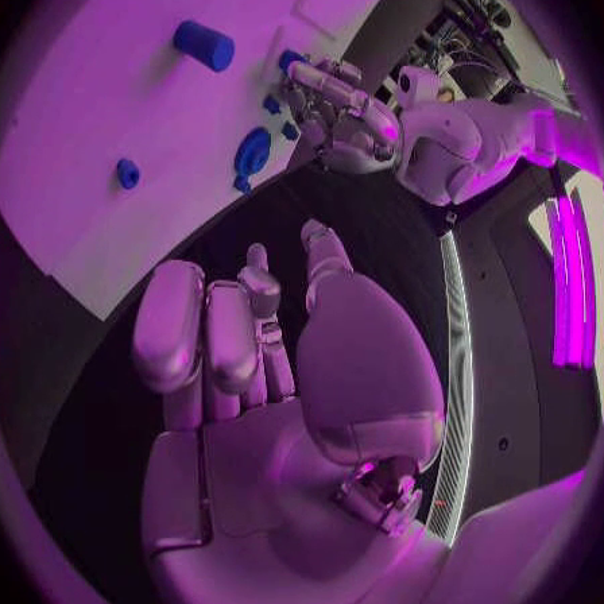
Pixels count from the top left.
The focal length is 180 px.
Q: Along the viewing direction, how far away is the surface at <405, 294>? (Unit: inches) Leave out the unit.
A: 43.5
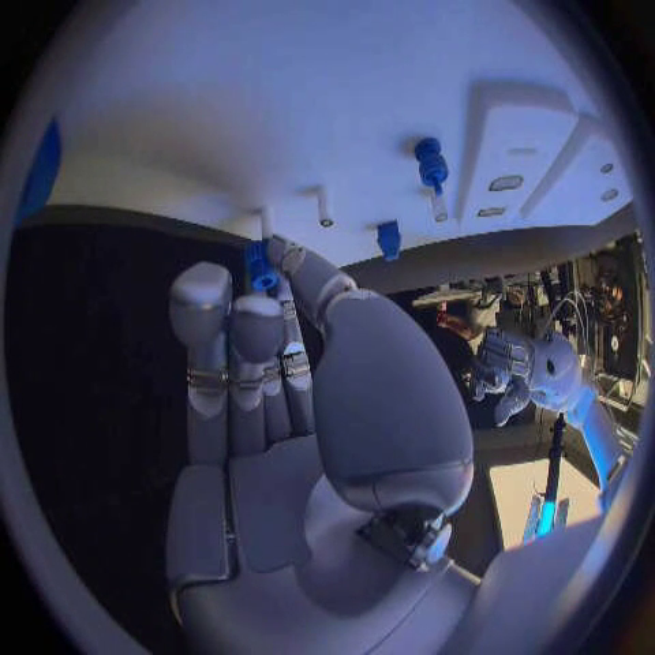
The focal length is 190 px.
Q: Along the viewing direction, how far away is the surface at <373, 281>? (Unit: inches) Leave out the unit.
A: 15.8
